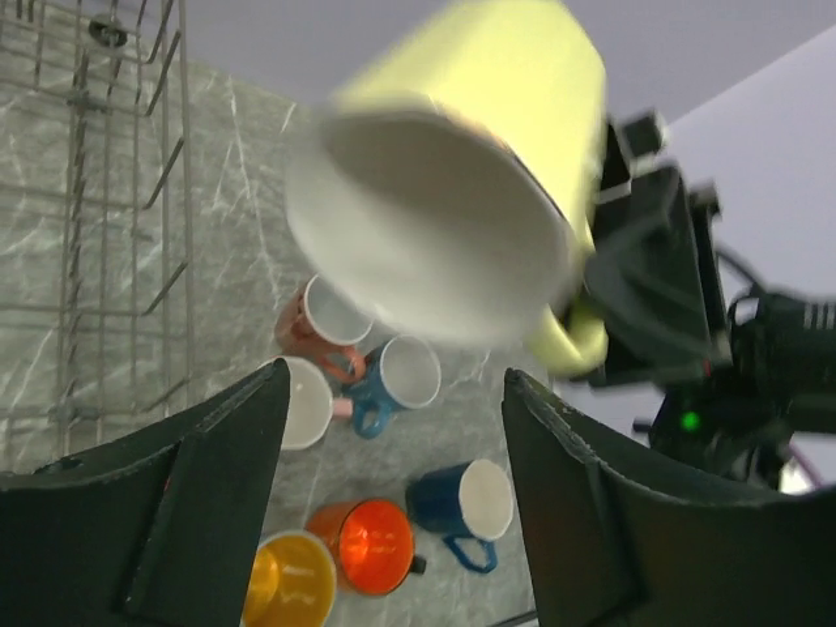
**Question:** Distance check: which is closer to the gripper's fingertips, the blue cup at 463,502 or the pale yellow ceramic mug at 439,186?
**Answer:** pale yellow ceramic mug

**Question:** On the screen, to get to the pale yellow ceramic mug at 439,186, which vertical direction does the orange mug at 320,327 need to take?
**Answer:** up

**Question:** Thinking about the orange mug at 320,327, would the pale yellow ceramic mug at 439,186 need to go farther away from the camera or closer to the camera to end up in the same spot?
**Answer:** farther

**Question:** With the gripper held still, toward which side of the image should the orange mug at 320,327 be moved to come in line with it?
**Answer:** right

